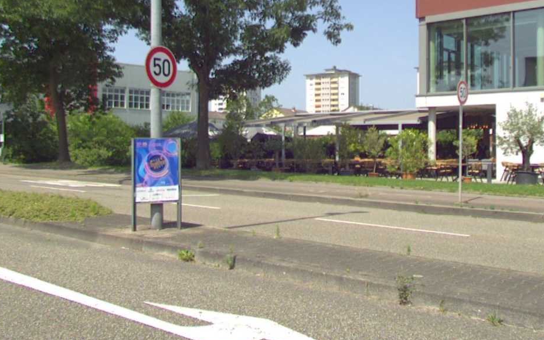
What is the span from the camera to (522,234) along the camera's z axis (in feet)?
33.4

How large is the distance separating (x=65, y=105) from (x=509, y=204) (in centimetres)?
2733

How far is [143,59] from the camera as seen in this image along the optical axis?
7.61 metres

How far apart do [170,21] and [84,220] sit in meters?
16.4

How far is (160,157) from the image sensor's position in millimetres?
32955

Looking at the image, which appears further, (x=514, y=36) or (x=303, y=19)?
(x=514, y=36)

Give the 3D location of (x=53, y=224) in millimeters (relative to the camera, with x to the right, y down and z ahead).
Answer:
(-3335, 807, 9043)

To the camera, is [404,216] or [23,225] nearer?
[23,225]

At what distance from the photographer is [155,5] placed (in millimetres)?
24699

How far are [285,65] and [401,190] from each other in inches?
404

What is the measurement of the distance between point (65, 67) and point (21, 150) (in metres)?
15.4

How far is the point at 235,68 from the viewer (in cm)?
2508

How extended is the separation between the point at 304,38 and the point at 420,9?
716 centimetres

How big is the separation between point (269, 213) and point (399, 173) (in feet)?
37.9

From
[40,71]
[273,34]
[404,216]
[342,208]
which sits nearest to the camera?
[404,216]

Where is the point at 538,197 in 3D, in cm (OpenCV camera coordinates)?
(700, 70, 1542)

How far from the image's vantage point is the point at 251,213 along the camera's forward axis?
13012 mm

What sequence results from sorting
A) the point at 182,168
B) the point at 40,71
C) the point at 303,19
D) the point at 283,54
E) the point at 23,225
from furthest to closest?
the point at 40,71
the point at 283,54
the point at 303,19
the point at 23,225
the point at 182,168

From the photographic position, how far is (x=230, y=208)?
46.9ft

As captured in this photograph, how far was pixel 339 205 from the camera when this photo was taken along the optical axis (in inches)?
628

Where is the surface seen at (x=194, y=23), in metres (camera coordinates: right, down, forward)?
(-3.07, -5.67, 23.01)

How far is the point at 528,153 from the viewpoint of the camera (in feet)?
65.8

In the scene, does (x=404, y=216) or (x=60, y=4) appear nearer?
(x=404, y=216)
